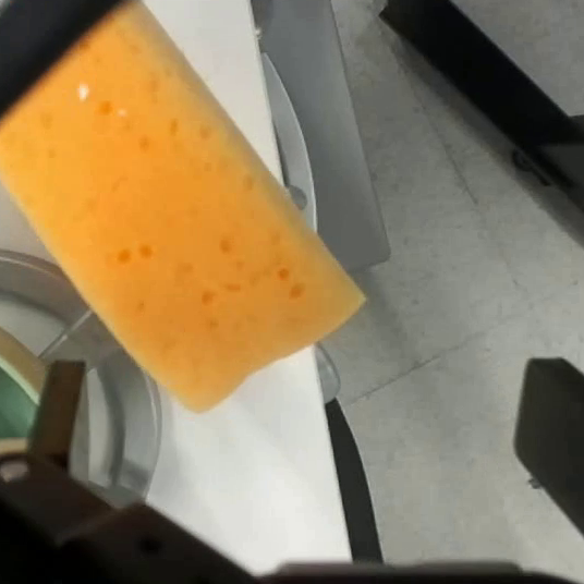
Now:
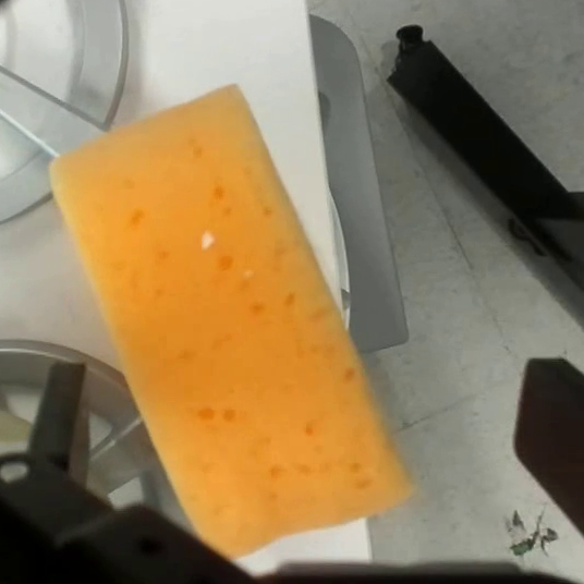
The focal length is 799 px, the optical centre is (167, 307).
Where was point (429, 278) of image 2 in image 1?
[434, 215]
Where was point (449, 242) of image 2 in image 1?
[452, 178]
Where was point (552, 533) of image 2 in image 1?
hidden
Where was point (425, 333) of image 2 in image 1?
[432, 272]
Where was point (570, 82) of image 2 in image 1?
[568, 5]
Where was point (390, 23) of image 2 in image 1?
out of view
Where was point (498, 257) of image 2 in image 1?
[502, 190]
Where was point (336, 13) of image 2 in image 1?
out of view
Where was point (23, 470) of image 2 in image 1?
on the gripper
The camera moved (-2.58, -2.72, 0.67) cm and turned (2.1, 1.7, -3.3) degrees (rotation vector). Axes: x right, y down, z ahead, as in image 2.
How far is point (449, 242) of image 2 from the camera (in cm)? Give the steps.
Same point in image 1: (452, 178)
Lens distortion: small
With the camera's turn undone = (452, 178) rotated by (-2.1, -1.7, 3.3) degrees = (430, 225)
Shift in x = 430 − 449 = -19 px
Pixels from centre = 430 − 167 = 263 px
Depth = (focal length × move right − pixels from centre × move ahead) ÷ shift = (799 × (-2.58) − 263 × 0.67) ÷ (-19) = (-2061.42 − 176.21) ÷ (-19) = -2237.63 ÷ (-19) = 117.8 cm
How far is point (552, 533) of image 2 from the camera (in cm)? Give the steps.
Same point in image 1: hidden, so can't triangulate
Depth by eye ≈ 123.1 cm
